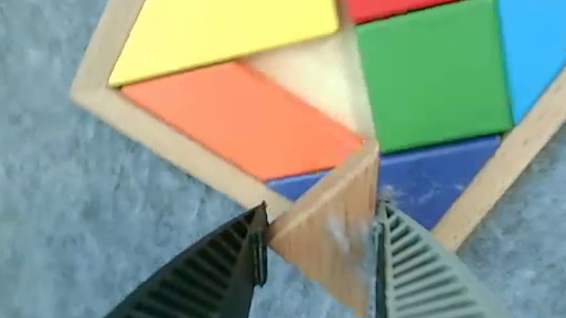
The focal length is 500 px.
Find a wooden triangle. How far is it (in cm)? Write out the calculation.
Location: (319, 235)
Edge pixels: (276, 220), (369, 228)
Size in pixels = √((369 - 276)² + (228 - 220)²) = 93 px
Physical size ≈ 2.4 cm
Distance = focal length × physical size / size in pixels = 500 × 2.4 / 93 = 12.9 cm
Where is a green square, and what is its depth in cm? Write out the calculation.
Location: (431, 61)
Edge pixels: (368, 85), (504, 61)
Size in pixels = √((504 - 368)² + (85 - 61)²) = 138 px
Physical size ≈ 3.5 cm
Distance = focal length × physical size / size in pixels = 500 × 3.5 / 138 = 12.7 cm
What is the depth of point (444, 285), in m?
0.091
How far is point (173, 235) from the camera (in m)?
0.172
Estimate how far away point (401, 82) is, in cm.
13.3
